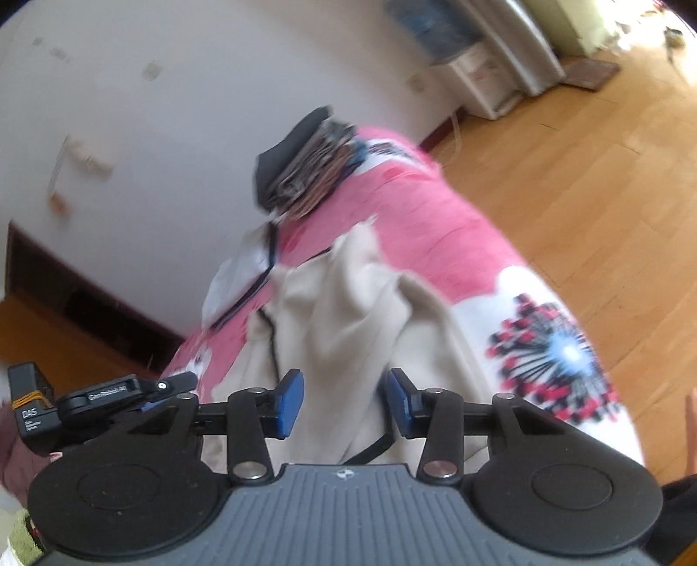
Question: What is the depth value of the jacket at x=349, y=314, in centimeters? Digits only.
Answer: 37.4

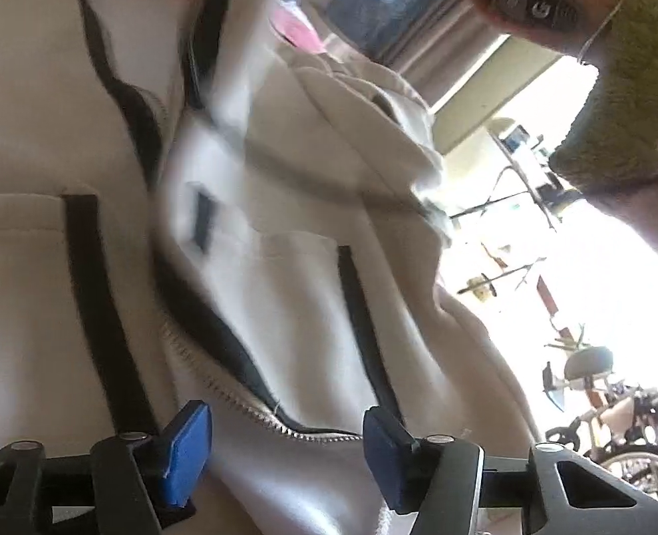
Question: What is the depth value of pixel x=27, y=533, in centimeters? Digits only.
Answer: 5.7

